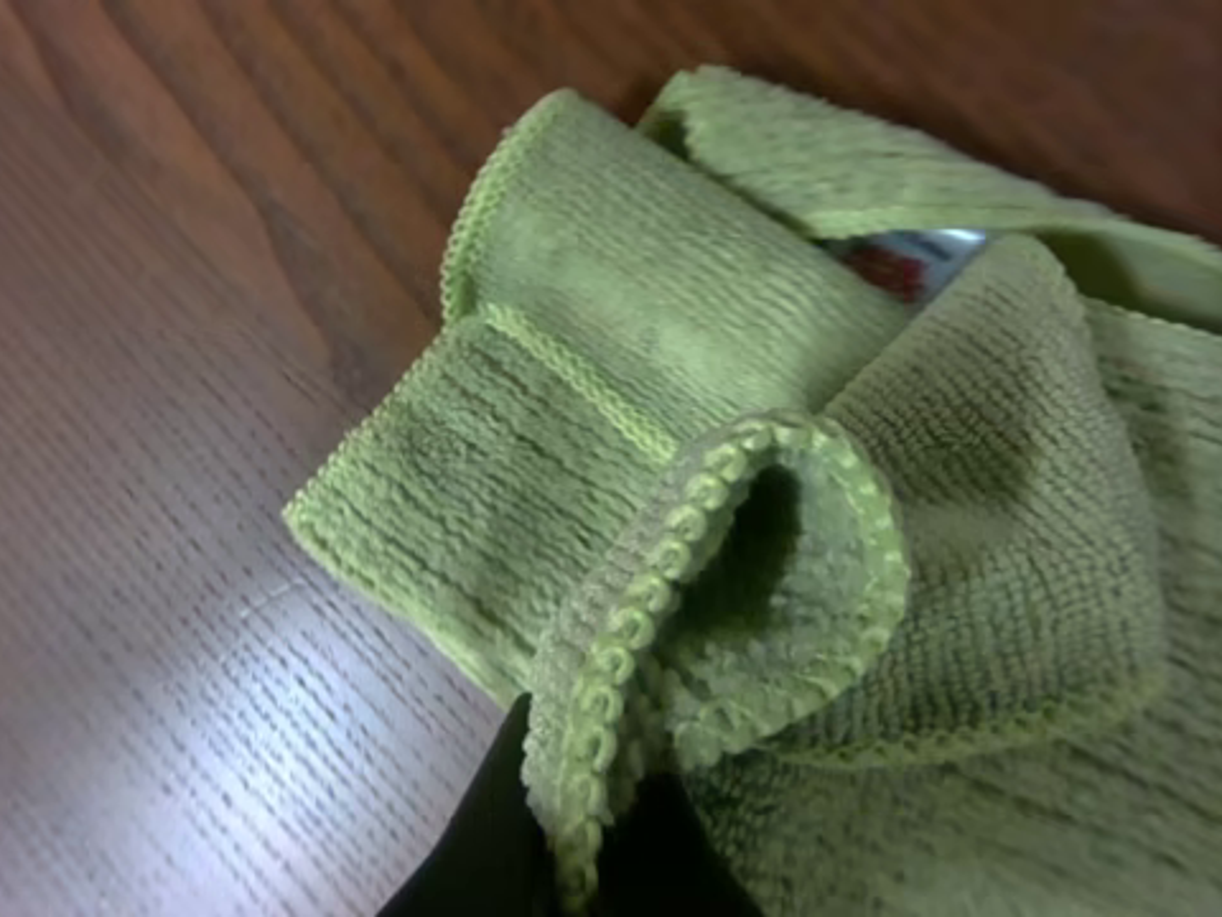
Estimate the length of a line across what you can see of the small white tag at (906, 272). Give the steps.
True size ≈ 1.2 cm
Edge pixels: (904, 232), (908, 300)
Size in the image = √((908 - 904)² + (300 - 232)²) = 68 px
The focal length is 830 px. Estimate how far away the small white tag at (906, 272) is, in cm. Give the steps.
Depth = focal length · true size / size in the image = 830 · 1.2 / 68 = 14.6 cm
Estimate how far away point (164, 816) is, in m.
0.176
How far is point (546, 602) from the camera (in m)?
0.149
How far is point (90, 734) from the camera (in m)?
0.178
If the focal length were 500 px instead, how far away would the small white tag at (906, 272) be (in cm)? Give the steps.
Depth = focal length · true size / size in the image = 500 · 1.2 / 68 = 8.8 cm
